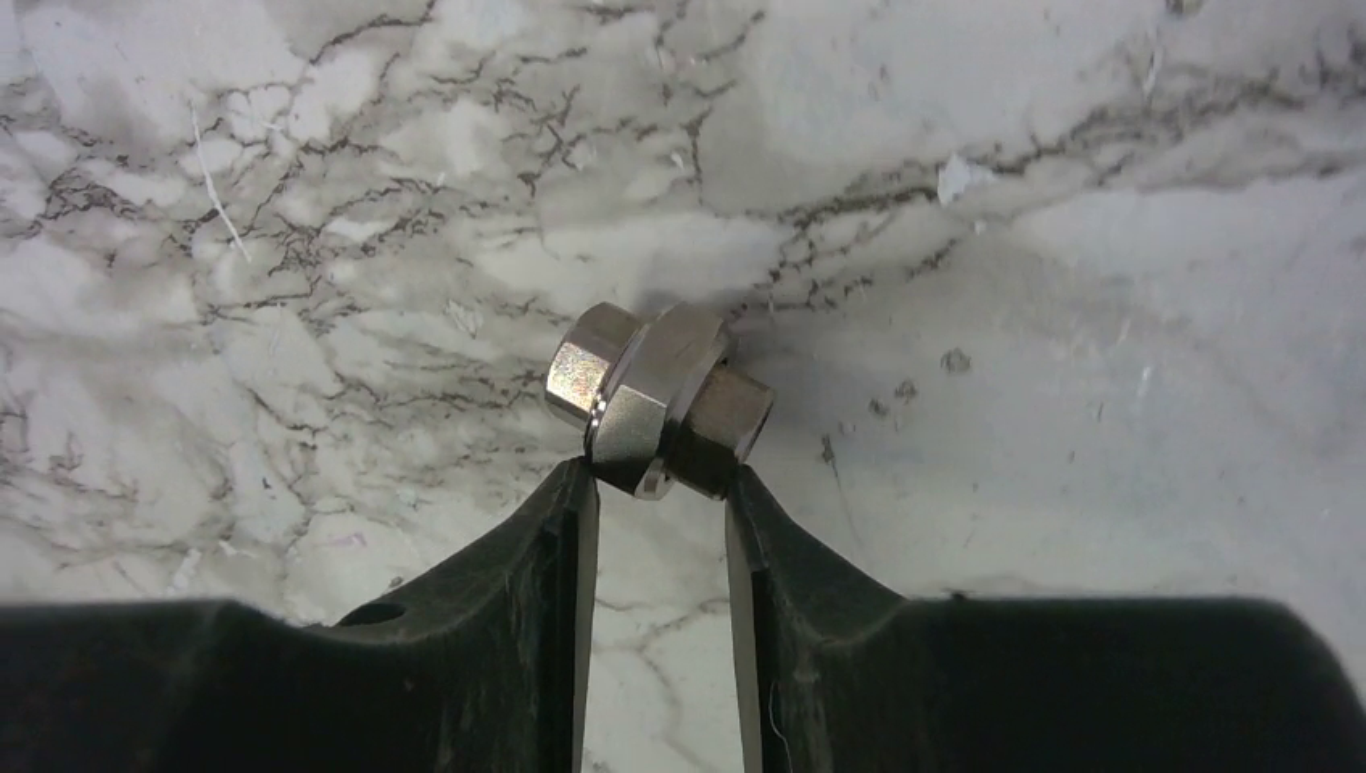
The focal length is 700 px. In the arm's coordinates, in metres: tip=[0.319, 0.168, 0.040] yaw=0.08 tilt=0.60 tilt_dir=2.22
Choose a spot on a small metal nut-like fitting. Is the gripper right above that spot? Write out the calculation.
Small metal nut-like fitting: at (658, 396)
Where the gripper would land: (662, 479)
Error right in the image: about 0.004 m
Error up in the image: about 0.024 m
Image right, in the arm's axes = (cos(yaw), sin(yaw)) = (cos(0.08), sin(0.08)) = (0.997, 0.080)
Image up, in the arm's axes = (-sin(yaw), cos(yaw)) = (-0.080, 0.997)
Move = error right * image right + error up * image up = 0.004 * (0.997, 0.080) + 0.024 * (-0.080, 0.997) = (0.002, 0.024) m
Target = tip + move = (0.319, 0.168) + (0.002, 0.024) = (0.321, 0.192) m
Length of the move = sqrt(0.002^2 + 0.024^2) = 0.024 m
Lined up (within 0.02 m)? 0.024 >= 0.02, so no
